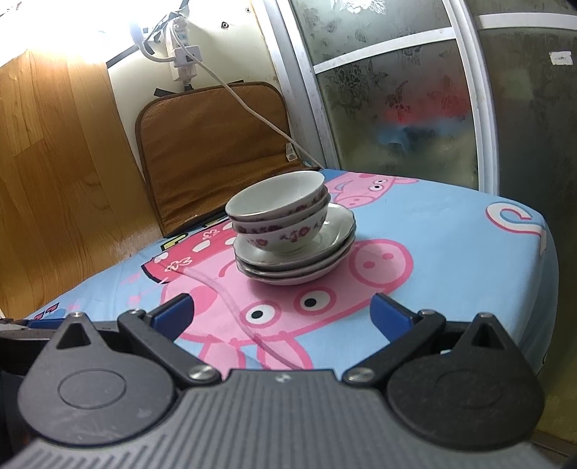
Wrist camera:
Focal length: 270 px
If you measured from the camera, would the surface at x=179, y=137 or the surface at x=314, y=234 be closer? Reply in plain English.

Going with the surface at x=314, y=234.

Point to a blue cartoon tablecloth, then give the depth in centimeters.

x=450, y=245, 22.0 cm

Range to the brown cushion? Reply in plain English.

That's 57.6 cm.

